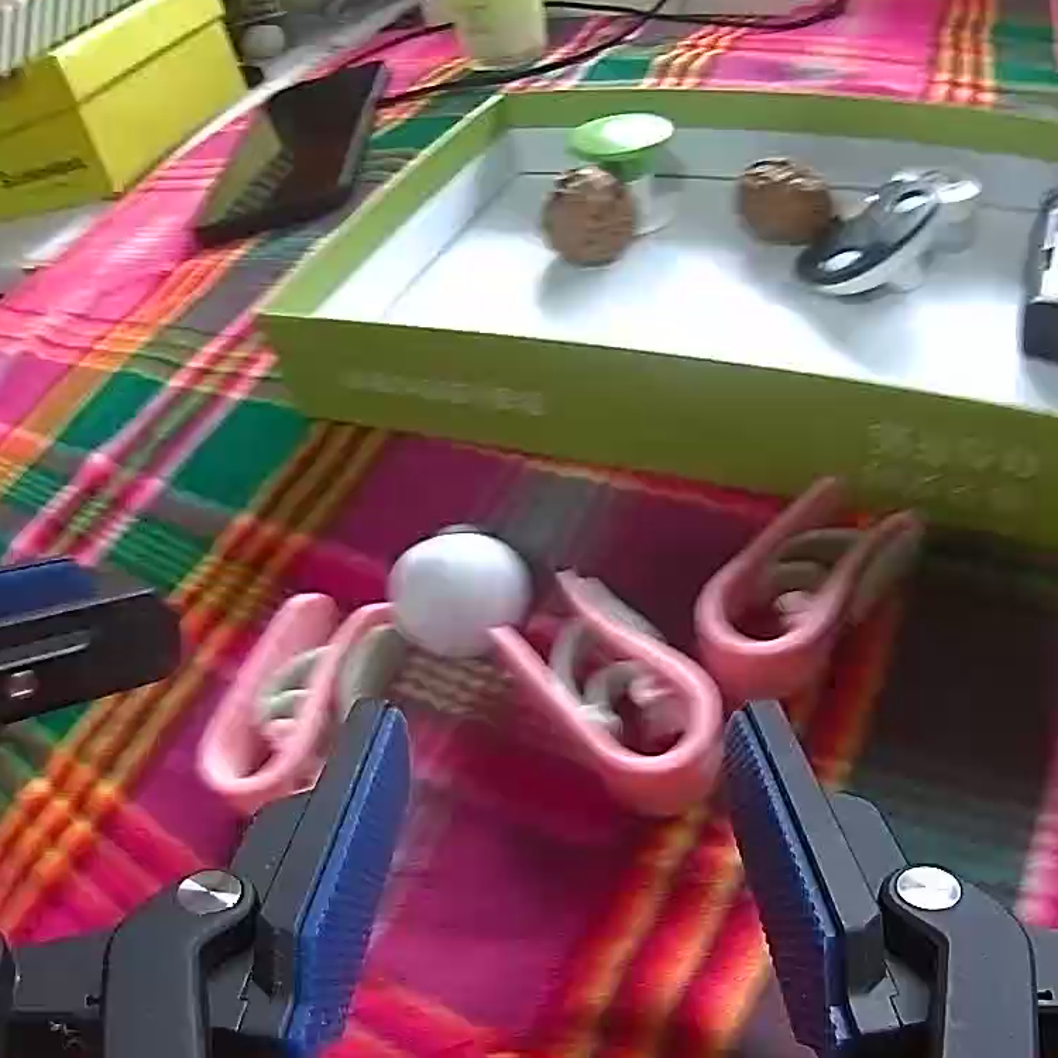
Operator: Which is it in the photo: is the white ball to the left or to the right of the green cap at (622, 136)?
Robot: left
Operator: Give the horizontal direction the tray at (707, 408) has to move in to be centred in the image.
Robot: left
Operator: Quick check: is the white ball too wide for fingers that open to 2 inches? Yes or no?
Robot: no
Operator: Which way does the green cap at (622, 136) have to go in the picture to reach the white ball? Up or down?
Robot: down
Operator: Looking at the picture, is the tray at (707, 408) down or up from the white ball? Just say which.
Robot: up
